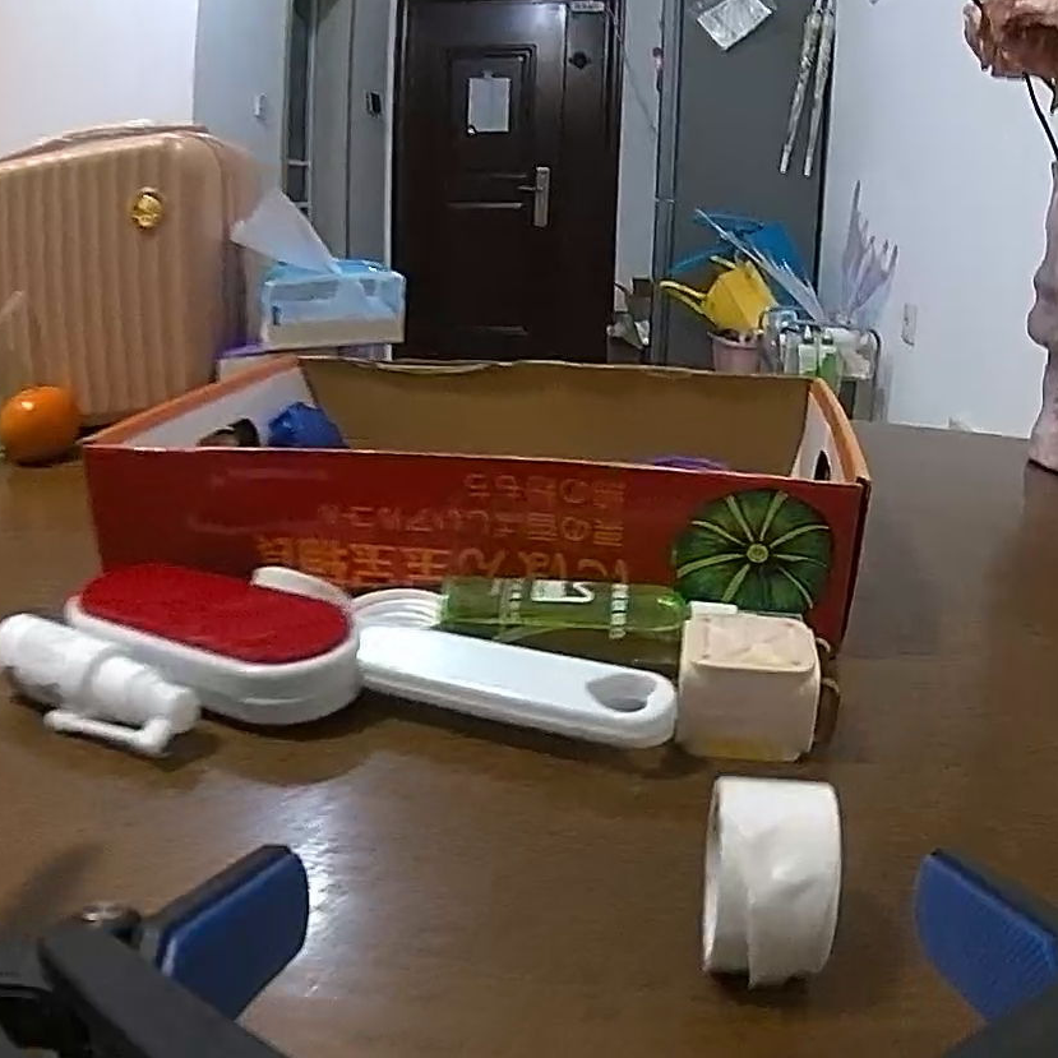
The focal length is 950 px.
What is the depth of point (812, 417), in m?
0.502
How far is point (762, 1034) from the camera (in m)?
0.191
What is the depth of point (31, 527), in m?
0.469
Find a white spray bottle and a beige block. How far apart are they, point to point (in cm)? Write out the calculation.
White spray bottle: at (86, 671), depth ≈ 27.5 cm
Beige block: at (745, 688), depth ≈ 27.8 cm
Offset in the image plane ≈ 21.1 cm
Depth offset = 27.8 - 27.5 = 0.3 cm
Straight-line distance = √(offset in the image plane² + depth offset²) = √(21.1² + 0.3²) = 21.1 cm
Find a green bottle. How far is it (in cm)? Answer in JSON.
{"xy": [564, 611], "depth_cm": 31.9}
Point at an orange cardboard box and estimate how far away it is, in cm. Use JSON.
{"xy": [475, 529], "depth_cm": 34.7}
